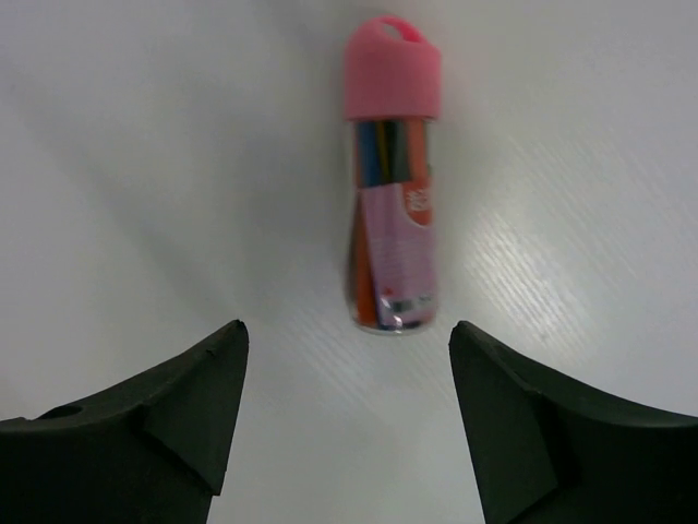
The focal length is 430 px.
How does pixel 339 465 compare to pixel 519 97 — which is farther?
pixel 339 465

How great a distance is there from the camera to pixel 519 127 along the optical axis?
202 millimetres

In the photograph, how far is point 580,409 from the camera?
0.072 meters

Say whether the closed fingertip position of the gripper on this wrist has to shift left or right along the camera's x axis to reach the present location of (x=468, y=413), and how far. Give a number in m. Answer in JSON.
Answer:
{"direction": "right", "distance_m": 0.036}

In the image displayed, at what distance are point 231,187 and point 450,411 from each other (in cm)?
17.6

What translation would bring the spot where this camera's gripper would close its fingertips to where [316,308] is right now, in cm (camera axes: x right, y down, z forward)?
(-2.0, 0.1, 9.2)

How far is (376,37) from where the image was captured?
16.9 cm

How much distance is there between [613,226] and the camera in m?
0.209

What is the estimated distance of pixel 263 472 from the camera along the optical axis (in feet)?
0.912

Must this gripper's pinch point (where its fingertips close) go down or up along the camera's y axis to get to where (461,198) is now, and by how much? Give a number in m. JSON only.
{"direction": "up", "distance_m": 0.056}

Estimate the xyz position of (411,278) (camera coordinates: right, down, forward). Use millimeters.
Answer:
(24, 5, 186)

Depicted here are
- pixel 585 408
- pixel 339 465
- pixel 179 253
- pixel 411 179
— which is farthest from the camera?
pixel 339 465

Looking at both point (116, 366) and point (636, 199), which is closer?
point (636, 199)

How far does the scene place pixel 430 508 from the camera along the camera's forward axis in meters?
0.269

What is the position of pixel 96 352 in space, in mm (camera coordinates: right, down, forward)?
(-165, 54, 269)

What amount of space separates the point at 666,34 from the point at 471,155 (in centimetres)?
9.5

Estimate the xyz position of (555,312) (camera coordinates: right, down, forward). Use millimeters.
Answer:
(104, 24, 224)

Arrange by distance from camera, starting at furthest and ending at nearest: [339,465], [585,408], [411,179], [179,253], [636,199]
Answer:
[339,465]
[179,253]
[636,199]
[411,179]
[585,408]

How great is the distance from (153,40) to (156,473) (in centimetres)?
21.3

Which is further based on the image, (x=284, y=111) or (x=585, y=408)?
(x=284, y=111)

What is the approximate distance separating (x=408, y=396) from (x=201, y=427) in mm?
166

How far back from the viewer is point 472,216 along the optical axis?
0.710 ft

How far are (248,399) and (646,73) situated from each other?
268 mm

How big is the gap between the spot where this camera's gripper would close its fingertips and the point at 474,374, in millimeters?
47

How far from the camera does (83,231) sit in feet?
0.811

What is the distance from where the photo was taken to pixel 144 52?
0.706 feet

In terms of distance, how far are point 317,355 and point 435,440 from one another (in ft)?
0.286
